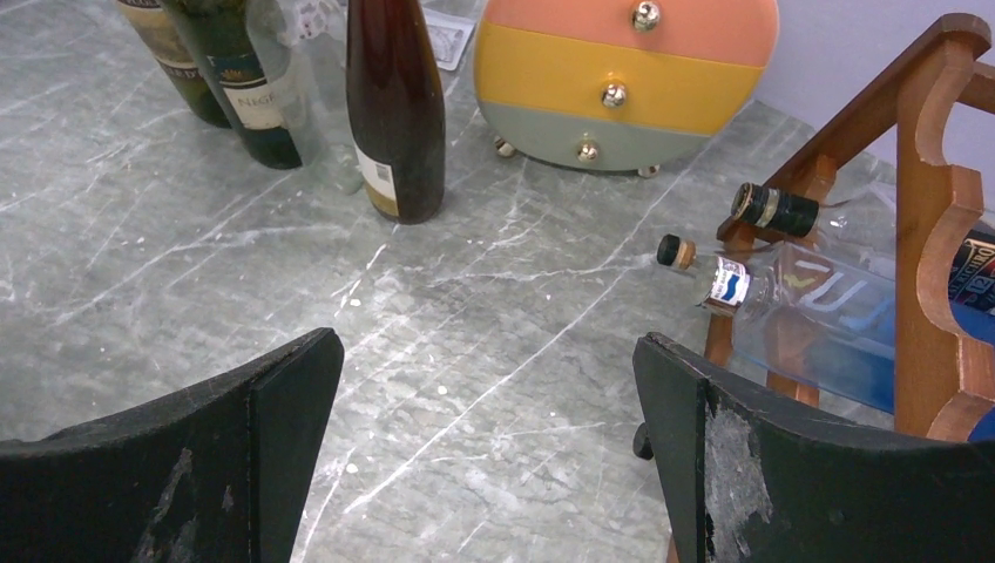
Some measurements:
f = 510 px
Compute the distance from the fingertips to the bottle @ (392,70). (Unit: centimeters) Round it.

25 centimetres

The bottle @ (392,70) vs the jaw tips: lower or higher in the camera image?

higher

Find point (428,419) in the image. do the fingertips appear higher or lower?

higher

